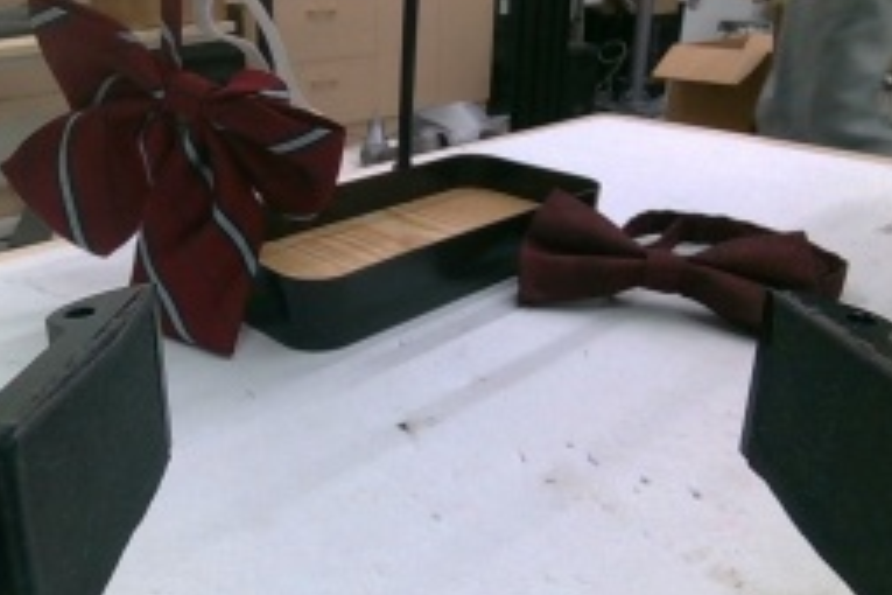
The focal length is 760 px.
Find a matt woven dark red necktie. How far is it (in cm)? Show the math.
Position in the image: (585, 253)
Opposite edges: (522, 245), (842, 281)
Apparent size = √((842 - 522)² + (281 - 245)²) = 322 px
Physical size ≈ 13.8 cm
Depth = focal length × physical size / apparent size = 760 × 13.8 / 322 = 32.6 cm
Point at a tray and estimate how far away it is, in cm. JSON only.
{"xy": [369, 285], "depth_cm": 29.7}
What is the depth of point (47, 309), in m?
0.334
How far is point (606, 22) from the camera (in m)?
3.578
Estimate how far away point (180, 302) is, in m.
0.297
